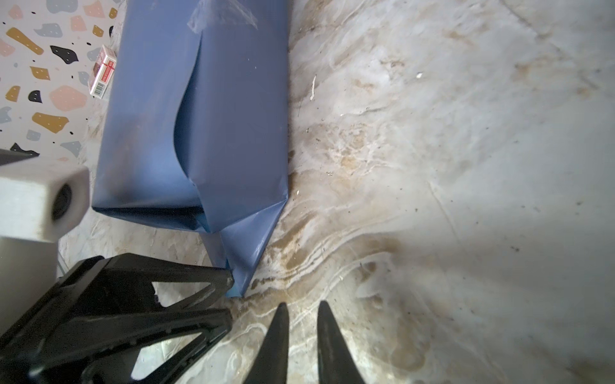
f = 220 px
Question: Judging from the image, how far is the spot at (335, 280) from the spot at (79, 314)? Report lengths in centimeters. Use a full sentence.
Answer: The real-world distance between the spot at (335, 280) and the spot at (79, 314) is approximately 14.4 cm.

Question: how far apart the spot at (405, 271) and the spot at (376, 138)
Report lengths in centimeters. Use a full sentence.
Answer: Measured in 3D, the distance from the spot at (405, 271) to the spot at (376, 138) is 7.4 cm.

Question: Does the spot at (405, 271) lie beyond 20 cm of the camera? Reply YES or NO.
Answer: NO

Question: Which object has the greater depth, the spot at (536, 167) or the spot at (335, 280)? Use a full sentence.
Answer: In this photo, of the spot at (536, 167) and the spot at (335, 280), the more distant one is the spot at (335, 280).

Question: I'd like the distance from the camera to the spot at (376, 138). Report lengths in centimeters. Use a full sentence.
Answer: The photo places the spot at (376, 138) at a depth of 13.5 cm.

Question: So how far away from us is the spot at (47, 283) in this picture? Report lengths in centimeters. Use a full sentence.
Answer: The photo places the spot at (47, 283) at a depth of 12.7 cm.

